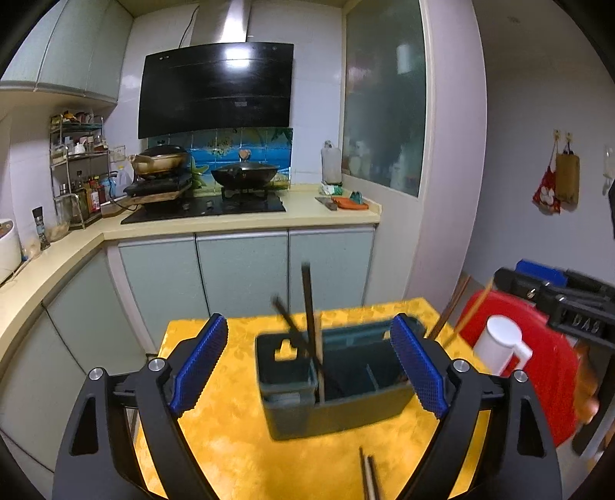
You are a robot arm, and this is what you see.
[INFO] the spot at (430, 427)–the spot at (440, 80) distance (mm): 908
[INFO] the spot at (440, 80) vs the spot at (167, 277) farther: spot at (167, 277)
[INFO] the spot at (473, 289) to the spot at (152, 266) straight line (mm): 2366
[INFO] the spot at (152, 266) camera depth (mm): 826
[INFO] nearer item, the spot at (414, 195) vs the spot at (430, 427): spot at (430, 427)
[INFO] the spot at (473, 289) depth from viewpoint (mm): 1766
[INFO] camera-to-spot at (356, 146) distance (mm): 1149
